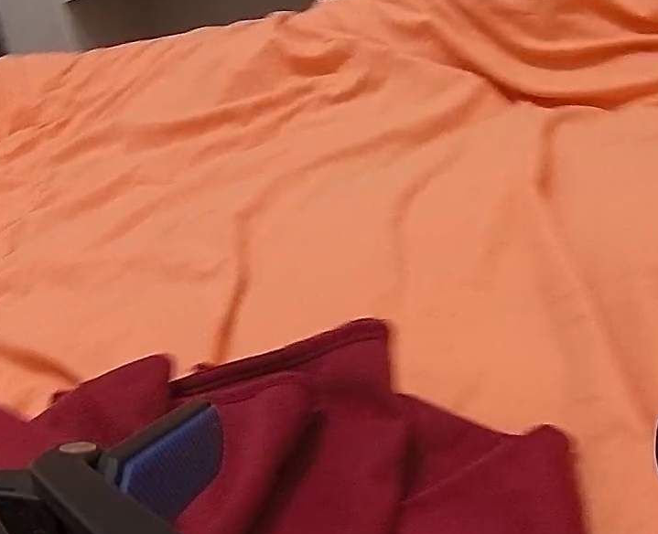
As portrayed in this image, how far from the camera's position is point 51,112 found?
1164 millimetres

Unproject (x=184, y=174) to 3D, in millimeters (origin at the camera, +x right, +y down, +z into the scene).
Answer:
(-160, -100, 729)

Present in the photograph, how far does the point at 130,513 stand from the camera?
0.08m

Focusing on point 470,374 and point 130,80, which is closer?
point 470,374

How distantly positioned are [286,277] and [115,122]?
0.60 metres

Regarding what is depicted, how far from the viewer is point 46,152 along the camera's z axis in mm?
1024

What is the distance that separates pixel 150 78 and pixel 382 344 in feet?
2.88

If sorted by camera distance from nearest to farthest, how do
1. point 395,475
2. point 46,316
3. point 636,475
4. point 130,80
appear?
point 636,475, point 395,475, point 46,316, point 130,80

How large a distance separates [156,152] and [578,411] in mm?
697

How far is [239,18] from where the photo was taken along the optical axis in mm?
1892

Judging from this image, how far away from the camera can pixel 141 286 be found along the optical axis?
1.718ft

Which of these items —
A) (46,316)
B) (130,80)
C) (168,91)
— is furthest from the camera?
(130,80)

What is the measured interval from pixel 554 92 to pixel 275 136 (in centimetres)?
31.6

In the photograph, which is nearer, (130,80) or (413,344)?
(413,344)

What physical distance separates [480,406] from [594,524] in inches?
3.93

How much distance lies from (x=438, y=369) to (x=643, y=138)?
26.9 centimetres

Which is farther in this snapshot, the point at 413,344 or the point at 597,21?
the point at 597,21

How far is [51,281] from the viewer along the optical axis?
1.914ft

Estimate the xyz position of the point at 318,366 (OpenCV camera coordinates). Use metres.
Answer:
(-0.006, 0.048, 0.327)

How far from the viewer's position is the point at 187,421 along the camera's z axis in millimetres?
119

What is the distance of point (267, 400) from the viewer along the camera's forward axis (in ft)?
1.05

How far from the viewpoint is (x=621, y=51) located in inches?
24.66

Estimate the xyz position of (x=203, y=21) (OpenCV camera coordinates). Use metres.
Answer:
(-0.393, -0.724, 1.915)
